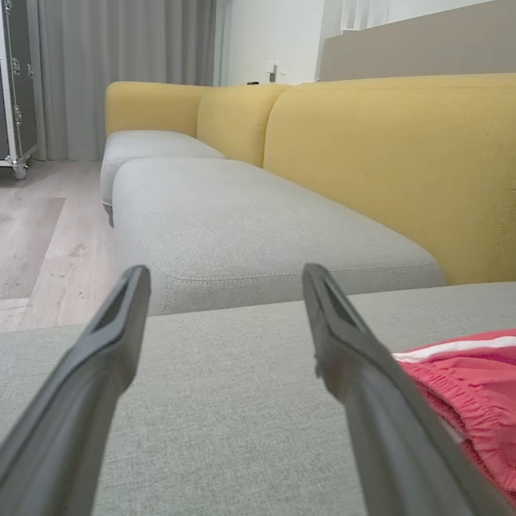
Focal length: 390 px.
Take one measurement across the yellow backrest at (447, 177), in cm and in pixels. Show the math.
Real size ≈ 42.5 cm
Edges: (446, 274), (450, 76)
Size in pixels = √((450 − 446)² + (274 − 76)²) = 198 px
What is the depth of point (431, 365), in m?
0.26
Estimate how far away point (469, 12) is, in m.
1.05
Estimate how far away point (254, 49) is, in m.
2.52
